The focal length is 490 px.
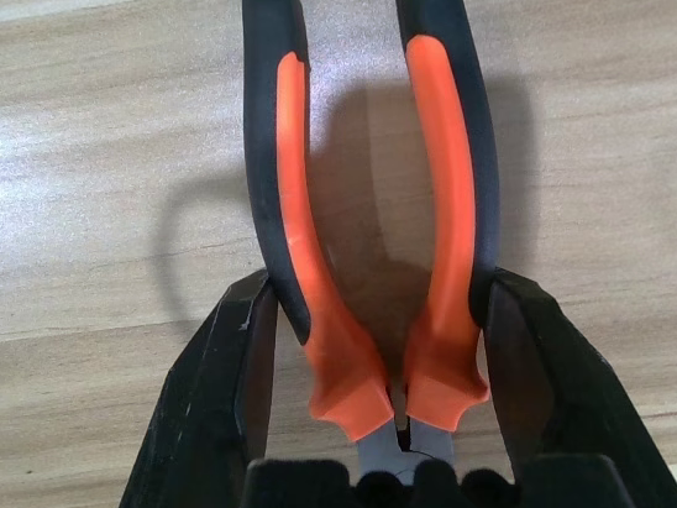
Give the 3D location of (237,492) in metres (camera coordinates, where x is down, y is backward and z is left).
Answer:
(0.041, -0.084, 0.017)

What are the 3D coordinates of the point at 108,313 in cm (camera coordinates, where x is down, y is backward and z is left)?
(1.5, -12.4, 5.9)

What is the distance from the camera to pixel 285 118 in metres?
0.103

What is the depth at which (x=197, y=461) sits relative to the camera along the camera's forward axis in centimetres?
7.2

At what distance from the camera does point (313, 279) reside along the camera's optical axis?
0.358 feet

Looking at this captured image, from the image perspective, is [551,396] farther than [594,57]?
No

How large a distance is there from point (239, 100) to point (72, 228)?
0.173ft

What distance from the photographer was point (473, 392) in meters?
0.111

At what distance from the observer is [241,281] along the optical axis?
0.371 ft

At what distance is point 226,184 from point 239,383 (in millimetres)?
53

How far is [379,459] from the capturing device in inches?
4.56

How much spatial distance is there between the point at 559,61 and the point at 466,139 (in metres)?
0.030

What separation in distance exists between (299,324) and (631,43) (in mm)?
96

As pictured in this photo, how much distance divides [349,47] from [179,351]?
0.086 metres

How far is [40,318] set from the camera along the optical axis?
0.413ft

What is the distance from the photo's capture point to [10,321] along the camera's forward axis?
0.415ft

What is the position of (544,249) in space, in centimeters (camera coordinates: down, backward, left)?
(-0.1, -11.6, -4.9)

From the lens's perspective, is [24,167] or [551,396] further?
[24,167]

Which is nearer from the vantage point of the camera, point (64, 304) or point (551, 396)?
point (551, 396)

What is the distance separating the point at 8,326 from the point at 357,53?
11.3 centimetres

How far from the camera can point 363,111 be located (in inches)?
4.53
